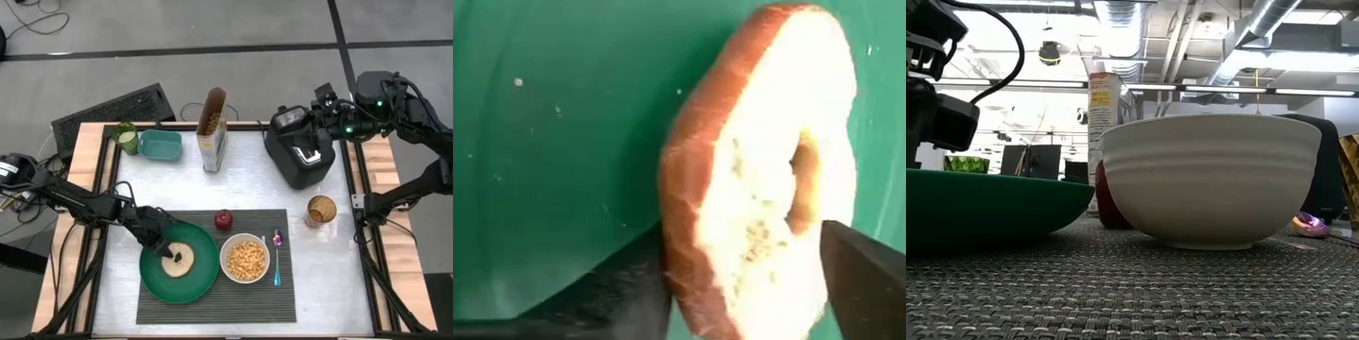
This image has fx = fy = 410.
Q1. In the actual world, the point at [849, 182] is how far from the pale bagel @ [765, 177]? Give it in m. Format: JSON
A1. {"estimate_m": 0.051}

Q2. Depth estimate for the point at [774, 203], please. Give it in m. Format: JSON
A2. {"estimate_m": 0.104}

Q3. Check: the pale bagel @ [765, 177] nearer than 0.05m to camera? Format: JSON
A3. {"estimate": false}

Q4. From the camera, how far is the point at [517, 57]? Give it in m. Format: JSON
A4. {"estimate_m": 0.090}

